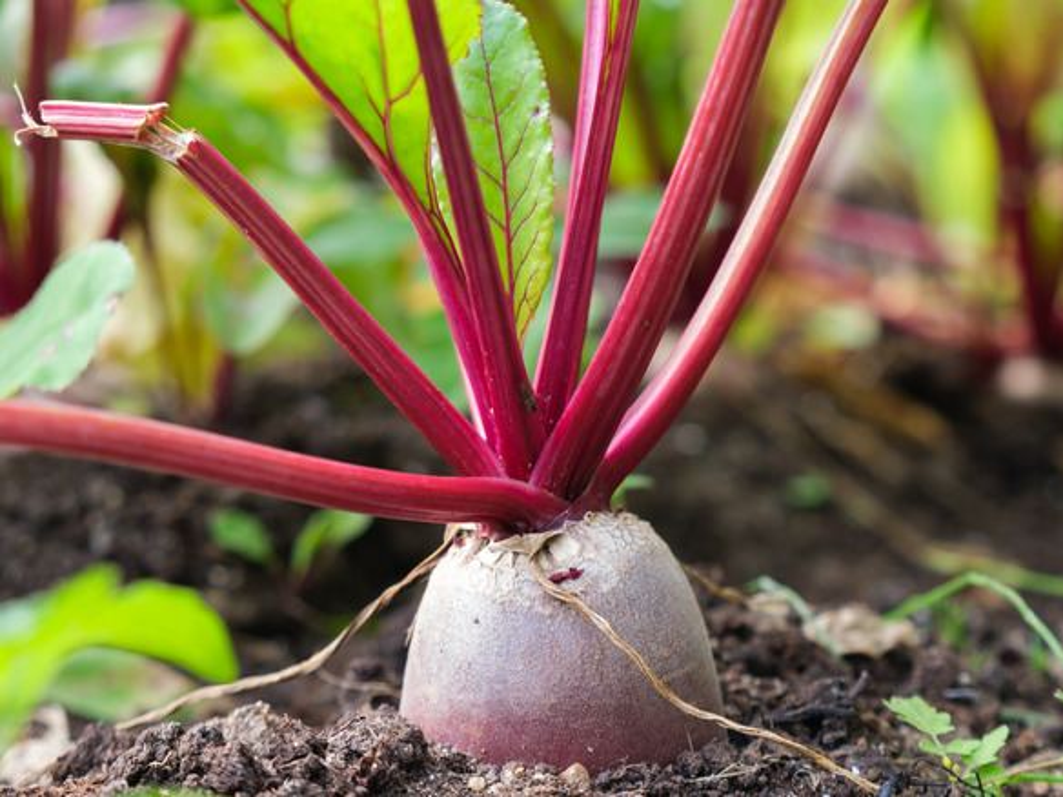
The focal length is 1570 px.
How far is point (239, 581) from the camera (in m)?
0.53
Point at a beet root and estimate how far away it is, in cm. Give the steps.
Location: (557, 655)
Edges: (408, 655), (707, 648)
Apparent size = √((707 - 408)² + (655 - 648)²) = 299 px
Real size ≈ 6.5 cm
Distance = focal length · real size / apparent size = 1570 · 6.5 / 299 = 34.1 cm
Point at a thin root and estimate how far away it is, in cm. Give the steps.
Location: (303, 665)
Edges: (117, 726), (452, 541)
Apparent size = √((452 - 117)² + (726 - 541)²) = 383 px
Real size ≈ 8.8 cm
Distance = focal length · real size / apparent size = 1570 · 8.8 / 383 = 36.1 cm
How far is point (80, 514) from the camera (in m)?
0.54
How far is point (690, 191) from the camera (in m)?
0.34
